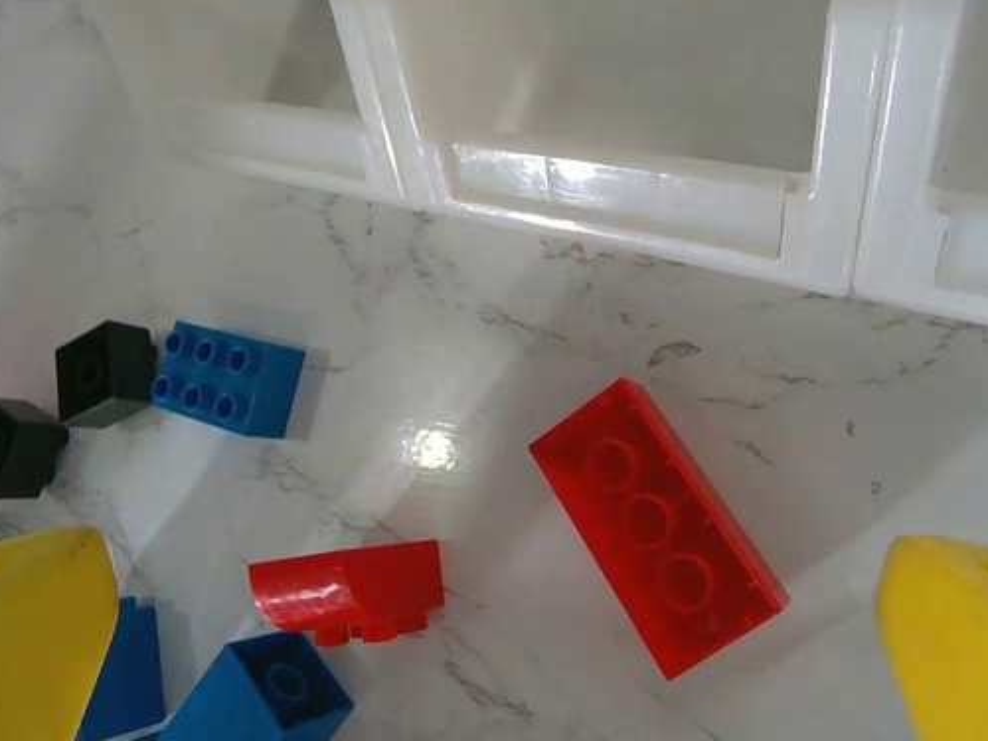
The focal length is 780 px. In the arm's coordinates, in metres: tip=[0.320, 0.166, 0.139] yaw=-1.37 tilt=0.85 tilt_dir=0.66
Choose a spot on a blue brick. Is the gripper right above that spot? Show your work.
Blue brick: at (125, 702)
Where the gripper would land: (700, 549)
Offset right in the image ≈ -0.194 m
Offset up in the image ≈ -0.051 m
Image right, in the arm's axes = (cos(yaw), sin(yaw)) = (cos(-1.37), sin(-1.37)) = (0.199, -0.980)
Image up, in the arm's axes = (-sin(yaw), cos(yaw)) = (0.980, 0.199)
Move = offset right × image right + offset up × image up = -0.194 × (0.199, -0.980) + (-0.051) × (0.980, 0.199) = (-0.089, 0.180) m
Target = tip + move = (0.320, 0.166) + (-0.089, 0.180) = (0.231, 0.346) m
Length of the move = √((-0.089)² + 0.180²) = 0.201 m
Lined up (within 0.02 m)? 0.201 ≥ 0.02, so no
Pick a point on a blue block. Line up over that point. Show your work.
Blue block: at (226, 380)
Where the gripper would land: (700, 549)
Offset right in the image ≈ -0.155 m
Offset up in the image ≈ 0.052 m
Image right, in the arm's axes = (cos(yaw), sin(yaw)) = (cos(-1.37), sin(-1.37)) = (0.199, -0.980)
Image up, in the arm's axes = (-sin(yaw), cos(yaw)) = (0.980, 0.199)
Move = offset right × image right + offset up × image up = -0.155 × (0.199, -0.980) + 0.052 × (0.980, 0.199) = (0.020, 0.162) m
Target = tip + move = (0.320, 0.166) + (0.020, 0.162) = (0.340, 0.328) m
Length of the move = √(0.020² + 0.162²) = 0.163 m
Already lined up (within 0.02 m)? 0.163 ≥ 0.02, so no
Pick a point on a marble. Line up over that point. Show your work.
Marble: at (28, 216)
Where the gripper would land: (700, 549)
Offset right in the image ≈ -0.313 m
Offset up in the image ≈ 0.145 m
Image right, in the arm's axes = (cos(yaw), sin(yaw)) = (cos(-1.37), sin(-1.37)) = (0.199, -0.980)
Image up, in the arm's axes = (-sin(yaw), cos(yaw)) = (0.980, 0.199)
Move = offset right × image right + offset up × image up = -0.313 × (0.199, -0.980) + 0.145 × (0.980, 0.199) = (0.080, 0.336) m
Target = tip + move = (0.320, 0.166) + (0.080, 0.336) = (0.400, 0.502) m
Length of the move = √(0.080² + 0.336²) = 0.345 m
Already lined up (within 0.02 m)? 0.345 ≥ 0.02, so no
